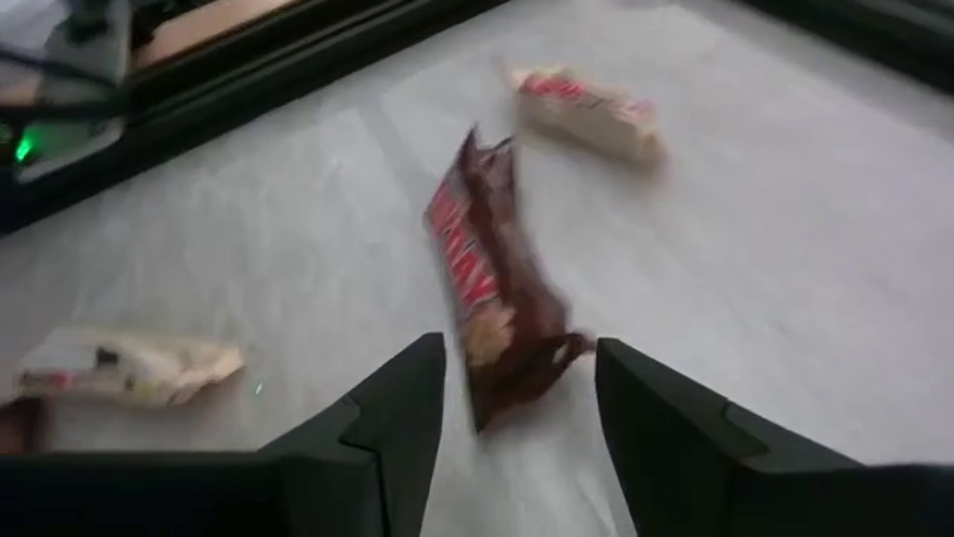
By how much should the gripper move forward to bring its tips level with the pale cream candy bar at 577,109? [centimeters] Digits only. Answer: 8.1
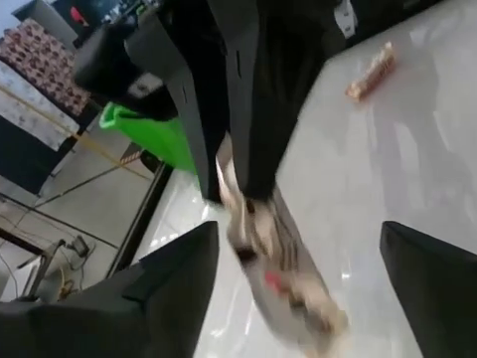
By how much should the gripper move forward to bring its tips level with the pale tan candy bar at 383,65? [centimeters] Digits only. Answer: 28.8
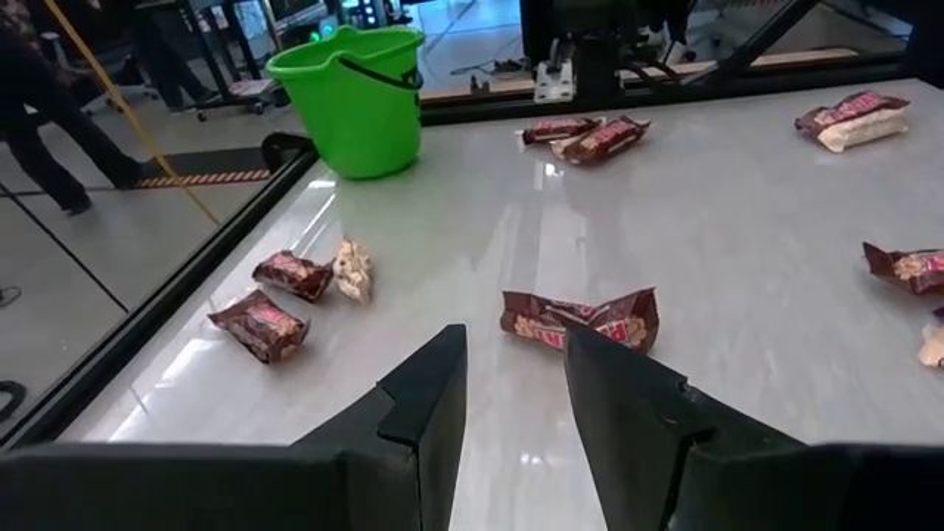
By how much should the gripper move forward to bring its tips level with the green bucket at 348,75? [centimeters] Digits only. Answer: 39.0
